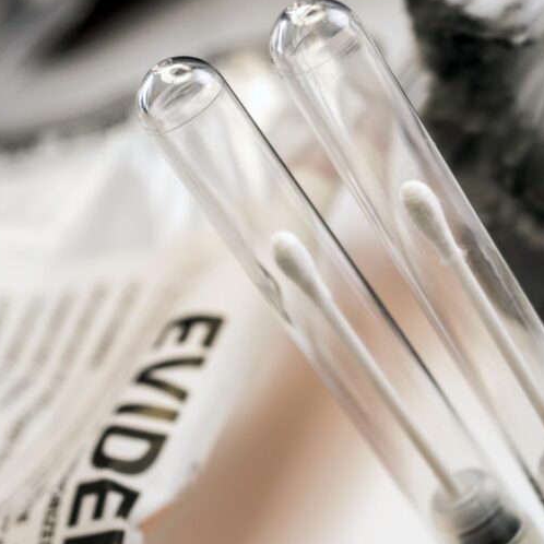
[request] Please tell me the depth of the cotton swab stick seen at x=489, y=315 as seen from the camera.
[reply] ~25.4cm
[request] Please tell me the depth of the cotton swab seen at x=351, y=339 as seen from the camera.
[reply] ~25.6cm
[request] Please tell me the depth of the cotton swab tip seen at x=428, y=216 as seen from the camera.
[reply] ~24.5cm
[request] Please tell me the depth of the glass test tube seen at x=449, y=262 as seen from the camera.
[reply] ~24.9cm
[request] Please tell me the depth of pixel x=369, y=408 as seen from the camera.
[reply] ~26.7cm
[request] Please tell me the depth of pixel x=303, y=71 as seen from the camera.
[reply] ~23.8cm
